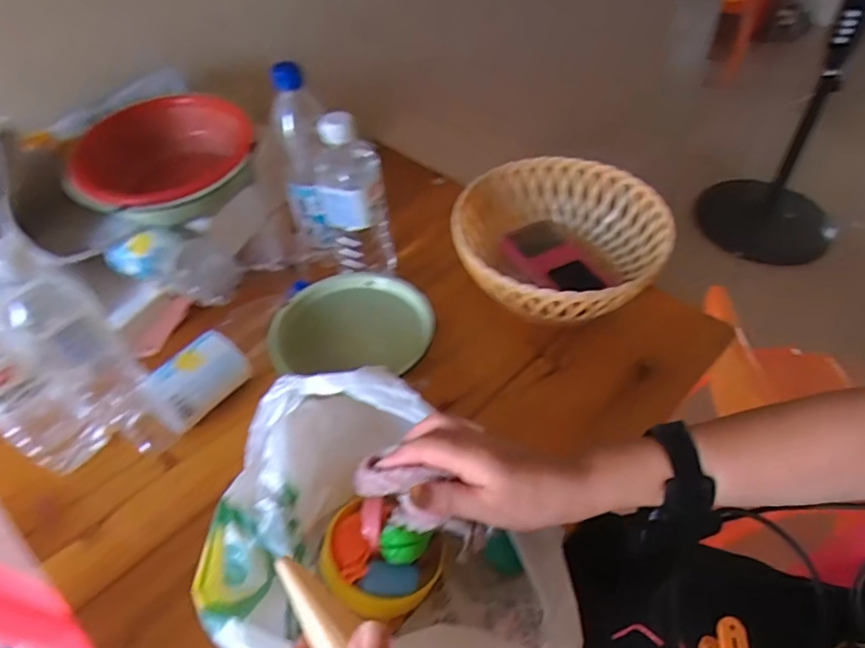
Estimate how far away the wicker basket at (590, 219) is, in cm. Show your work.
Endpoints: (450, 233), (676, 233)
True span ≈ 27.9 cm
Apparent span = 676 − 450 = 226 px
Focal length ≈ 570 px
Distance = focal length × true span ÷ apparent span = 570 × 27.9 ÷ 226 = 70.4 cm
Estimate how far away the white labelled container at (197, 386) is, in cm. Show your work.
Endpoints: (160, 409), (240, 349)
True span ≈ 10.4 cm
Apparent span = √((240 − 160)² + (409 − 349)²) = 100 px
Distance = focal length × true span ÷ apparent span = 570 × 10.4 ÷ 100 = 59.3 cm
